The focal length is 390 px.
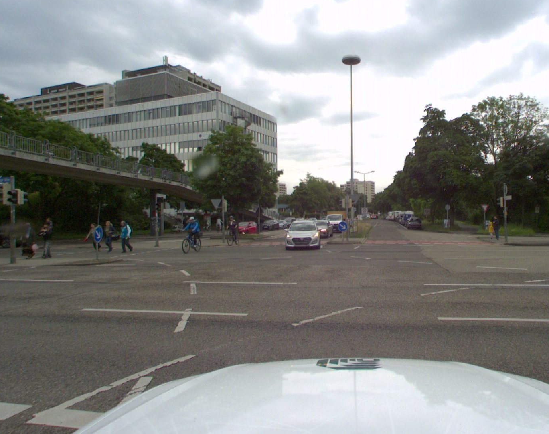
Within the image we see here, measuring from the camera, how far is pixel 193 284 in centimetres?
922

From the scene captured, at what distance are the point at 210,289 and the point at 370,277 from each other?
11.8 ft

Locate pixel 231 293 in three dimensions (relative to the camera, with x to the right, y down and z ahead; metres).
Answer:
(-0.74, 1.44, 7.71)

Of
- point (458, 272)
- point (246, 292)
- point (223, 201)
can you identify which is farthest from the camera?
point (223, 201)

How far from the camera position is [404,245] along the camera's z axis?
20.1 metres

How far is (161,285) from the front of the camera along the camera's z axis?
9085 millimetres

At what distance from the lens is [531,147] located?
34636mm

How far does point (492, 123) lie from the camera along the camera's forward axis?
38035mm

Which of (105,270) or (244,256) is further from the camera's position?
(244,256)

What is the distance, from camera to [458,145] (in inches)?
1667

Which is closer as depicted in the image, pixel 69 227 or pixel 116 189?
pixel 116 189

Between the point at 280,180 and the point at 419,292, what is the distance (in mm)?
28396

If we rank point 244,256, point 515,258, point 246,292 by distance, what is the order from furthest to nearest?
1. point 244,256
2. point 515,258
3. point 246,292

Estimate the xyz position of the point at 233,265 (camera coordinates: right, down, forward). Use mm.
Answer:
(-1161, 1496, 12715)

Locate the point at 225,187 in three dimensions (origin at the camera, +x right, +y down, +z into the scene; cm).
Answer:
(-344, -217, 3060)

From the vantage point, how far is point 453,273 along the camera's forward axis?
9.03m

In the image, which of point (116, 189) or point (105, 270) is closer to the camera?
point (105, 270)

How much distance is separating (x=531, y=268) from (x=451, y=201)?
110 feet

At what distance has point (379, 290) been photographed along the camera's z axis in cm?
720

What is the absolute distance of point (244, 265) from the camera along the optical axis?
1259cm

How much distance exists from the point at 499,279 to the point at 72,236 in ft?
145

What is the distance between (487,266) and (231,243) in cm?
1888

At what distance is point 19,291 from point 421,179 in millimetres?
43984
